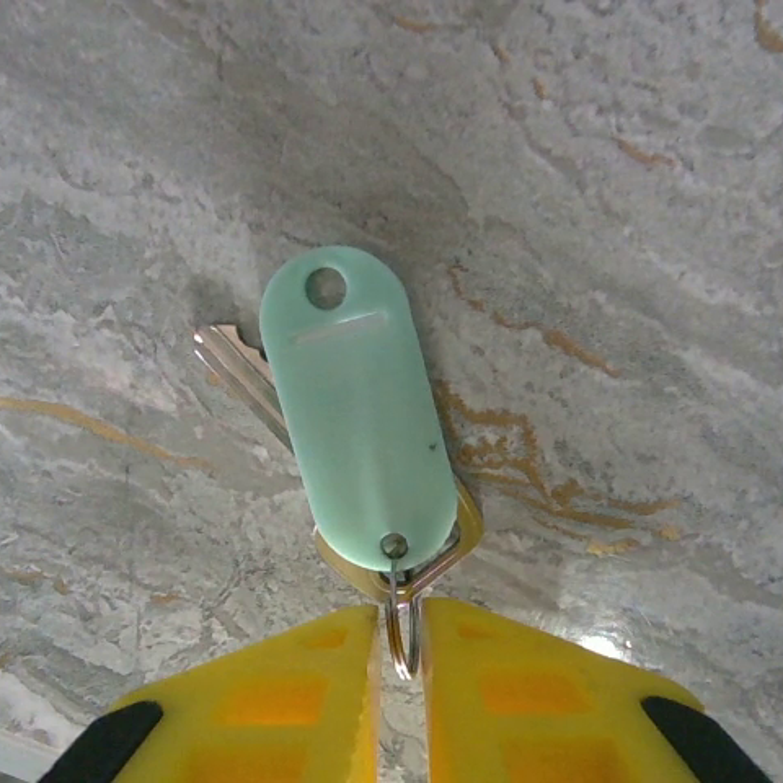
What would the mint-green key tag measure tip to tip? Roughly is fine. About 0.05 m
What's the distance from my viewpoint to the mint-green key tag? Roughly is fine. About 0.09 m
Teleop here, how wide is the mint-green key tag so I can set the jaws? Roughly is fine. About 0.02 m
